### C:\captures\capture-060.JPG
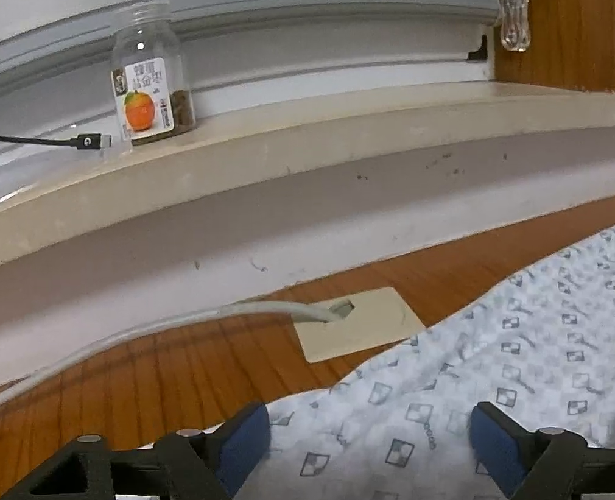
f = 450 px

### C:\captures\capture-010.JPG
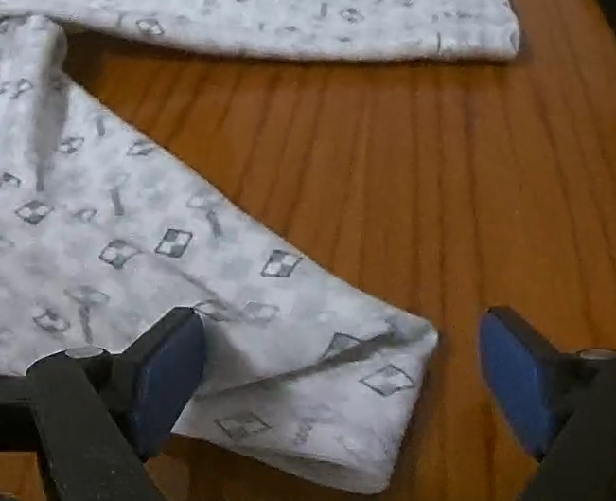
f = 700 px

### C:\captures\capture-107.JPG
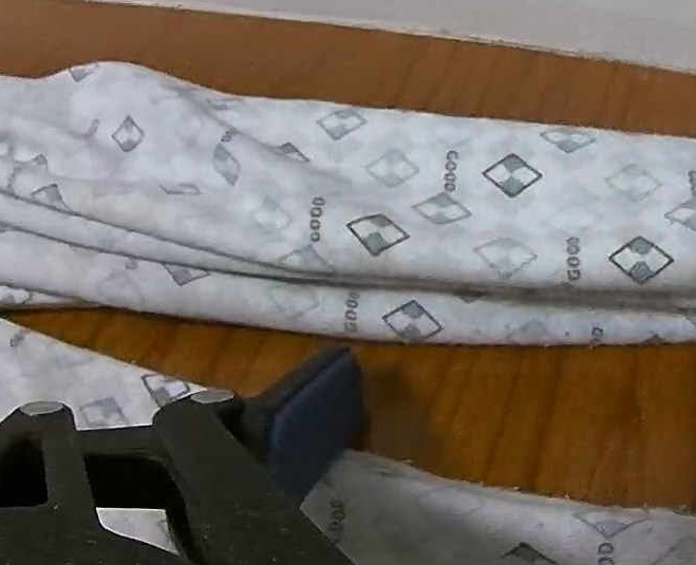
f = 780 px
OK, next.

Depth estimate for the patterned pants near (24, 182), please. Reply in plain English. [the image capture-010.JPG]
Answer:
It's about 23.3 cm away.
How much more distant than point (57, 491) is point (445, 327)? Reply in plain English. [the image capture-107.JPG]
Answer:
Looks like 9.8 cm.
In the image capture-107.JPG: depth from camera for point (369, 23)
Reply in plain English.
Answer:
The depth is 29.7 cm.
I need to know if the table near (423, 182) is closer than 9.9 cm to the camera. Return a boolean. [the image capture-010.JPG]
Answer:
false
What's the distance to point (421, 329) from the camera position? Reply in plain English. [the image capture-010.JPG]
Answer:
Around 18.3 cm.
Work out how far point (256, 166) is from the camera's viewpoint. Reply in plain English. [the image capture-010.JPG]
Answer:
25.2 cm, roughly.
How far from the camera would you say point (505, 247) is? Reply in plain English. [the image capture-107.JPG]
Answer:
Close to 17.4 cm.
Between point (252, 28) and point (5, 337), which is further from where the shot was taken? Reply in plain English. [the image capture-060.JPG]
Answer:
Point (252, 28) is further.
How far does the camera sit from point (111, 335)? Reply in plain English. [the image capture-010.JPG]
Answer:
About 18.5 cm.
